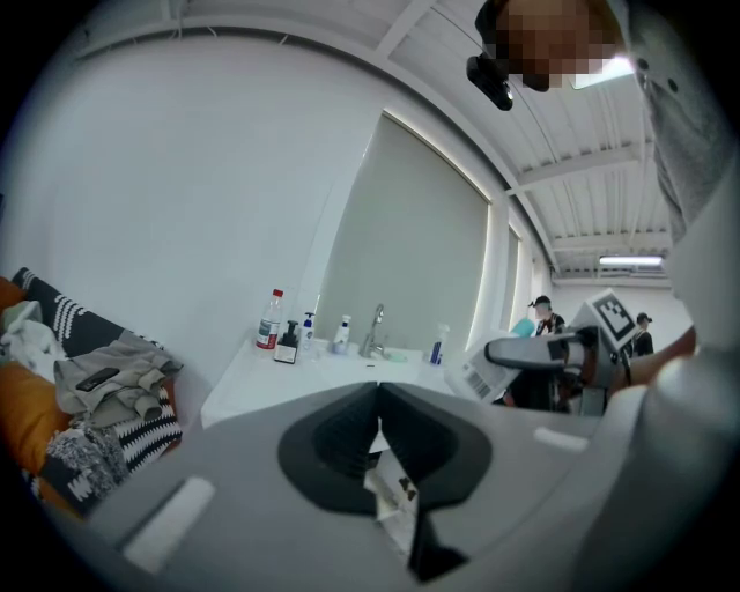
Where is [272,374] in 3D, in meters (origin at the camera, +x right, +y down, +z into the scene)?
(-0.267, 0.210, 0.406)

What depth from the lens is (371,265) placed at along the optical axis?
1.025m

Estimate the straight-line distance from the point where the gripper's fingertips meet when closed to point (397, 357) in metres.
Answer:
0.752

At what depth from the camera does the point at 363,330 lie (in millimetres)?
1027

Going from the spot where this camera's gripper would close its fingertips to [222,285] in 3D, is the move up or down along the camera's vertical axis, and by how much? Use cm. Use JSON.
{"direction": "up", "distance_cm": 9.5}

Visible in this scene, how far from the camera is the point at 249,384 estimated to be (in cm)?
30.6

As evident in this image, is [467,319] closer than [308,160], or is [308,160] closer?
[308,160]

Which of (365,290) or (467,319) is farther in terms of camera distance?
(467,319)

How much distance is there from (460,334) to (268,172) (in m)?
1.790

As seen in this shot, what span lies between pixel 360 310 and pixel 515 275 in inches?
92.92

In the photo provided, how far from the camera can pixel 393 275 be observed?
1.097 m

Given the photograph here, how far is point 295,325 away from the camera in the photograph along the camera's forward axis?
1.821 feet

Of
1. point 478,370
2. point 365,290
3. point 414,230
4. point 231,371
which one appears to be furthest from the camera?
point 414,230

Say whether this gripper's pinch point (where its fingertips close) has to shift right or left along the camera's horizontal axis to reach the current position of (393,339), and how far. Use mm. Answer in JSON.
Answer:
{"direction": "right", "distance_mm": 134}

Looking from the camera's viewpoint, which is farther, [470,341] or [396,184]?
[470,341]

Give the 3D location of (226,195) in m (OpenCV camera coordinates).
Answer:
(-0.594, -0.406, 0.528)

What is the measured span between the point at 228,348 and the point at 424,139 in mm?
1953

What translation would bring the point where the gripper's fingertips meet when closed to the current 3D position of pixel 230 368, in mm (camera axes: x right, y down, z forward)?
(-349, 122, 225)

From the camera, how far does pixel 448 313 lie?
137.2 cm

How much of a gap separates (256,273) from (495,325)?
1.938 m

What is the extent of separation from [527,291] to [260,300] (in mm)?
2954

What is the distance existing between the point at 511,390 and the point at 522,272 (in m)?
2.794

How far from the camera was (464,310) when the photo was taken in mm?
1488

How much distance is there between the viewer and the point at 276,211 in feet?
2.088

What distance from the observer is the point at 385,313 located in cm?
108.8

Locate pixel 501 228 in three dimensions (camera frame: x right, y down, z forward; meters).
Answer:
(1.379, -0.721, 1.550)

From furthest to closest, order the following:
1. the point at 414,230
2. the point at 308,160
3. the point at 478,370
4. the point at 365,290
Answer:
the point at 414,230 > the point at 365,290 > the point at 308,160 > the point at 478,370
